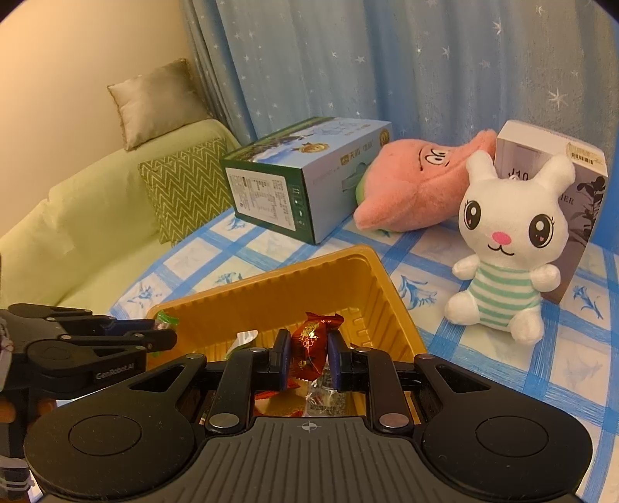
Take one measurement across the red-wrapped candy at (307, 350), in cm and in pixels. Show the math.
Real size: about 3.5 cm
Edges: (296, 378), (322, 315)
Size in pixels = sqrt((322 - 296)^2 + (378 - 315)^2) = 68 px
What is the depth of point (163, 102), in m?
1.078
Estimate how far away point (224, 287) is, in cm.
31.0
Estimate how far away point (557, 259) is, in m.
0.218
